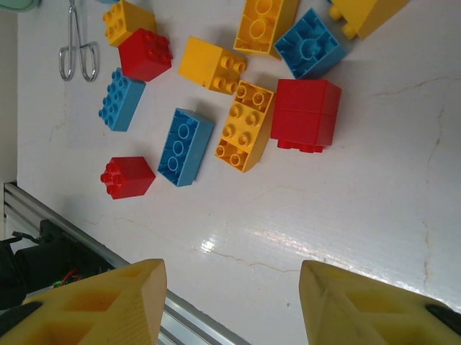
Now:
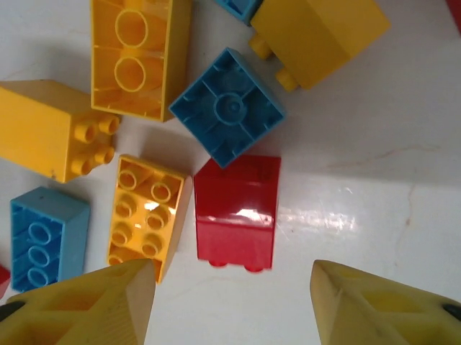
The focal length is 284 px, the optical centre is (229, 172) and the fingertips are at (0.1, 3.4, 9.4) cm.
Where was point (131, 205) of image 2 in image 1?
[239, 110]
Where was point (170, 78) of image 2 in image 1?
[278, 29]
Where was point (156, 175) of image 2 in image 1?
[258, 89]
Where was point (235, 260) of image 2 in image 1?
[295, 138]
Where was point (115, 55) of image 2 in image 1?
[252, 20]
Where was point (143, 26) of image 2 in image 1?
[270, 3]
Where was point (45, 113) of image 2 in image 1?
[210, 48]
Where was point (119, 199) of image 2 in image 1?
[233, 106]
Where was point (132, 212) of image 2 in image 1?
[238, 115]
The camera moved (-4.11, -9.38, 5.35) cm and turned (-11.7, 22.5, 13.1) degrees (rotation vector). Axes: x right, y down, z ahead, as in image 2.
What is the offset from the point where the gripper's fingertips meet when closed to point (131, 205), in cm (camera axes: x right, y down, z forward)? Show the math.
Same point in image 1: (239, 110)
Lens distortion: small
With the camera's turn undone = (239, 110) rotated by (11.7, -22.5, -13.1) degrees = (95, 51)
Disparity in y = 51 - 205 = -154 px
Pixels from centre = 51 - 172 = -121 px
Depth = (focal length * move down - pixels from centre * move ahead) / disparity = (284 * (-9.38) - (-121) * 5.35) / (-154) = (-2663.92 - (-647.35)) / (-154) = -2016.57 / (-154) = 13.1 cm
Right of the camera = (x - centre x) * depth / focal length = (131 - 229) * 13.1 / 284 = -4.5 cm
Down from the camera = (y - centre y) * depth / focal length = (205 - 172) * 13.1 / 284 = 1.5 cm
From the fingertips = (right, down, depth) - fingertips = (-4.5, 1.5, 13.1) - (0.1, 3.4, 9.4) = (-4.6, -1.9, 3.7) cm
Between the fingers? no
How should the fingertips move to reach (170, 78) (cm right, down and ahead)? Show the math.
Same point in image 1: (278, 29)
Lens distortion: small
With the camera's turn undone = (278, 29) rotated by (11.7, -22.5, -13.1) degrees = (116, -56)
Disparity in y = -56 - 78 = -134 px
Pixels from centre = -56 - 172 = -228 px
Depth = (focal length * move down - pixels from centre * move ahead) / disparity = (284 * (-9.38) - (-228) * 5.35) / (-134) = (-2663.92 - (-1219.8)) / (-134) = -1444.12 / (-134) = 10.8 cm
Right of the camera = (x - centre x) * depth / focal length = (170 - 229) * 10.8 / 284 = -2.2 cm
Down from the camera = (y - centre y) * depth / focal length = (78 - 172) * 10.8 / 284 = -3.6 cm
From the fingertips = (right, down, depth) - fingertips = (-2.2, -3.6, 10.8) - (0.1, 3.4, 9.4) = (-2.3, -7.0, 1.4) cm
Between the fingers? no
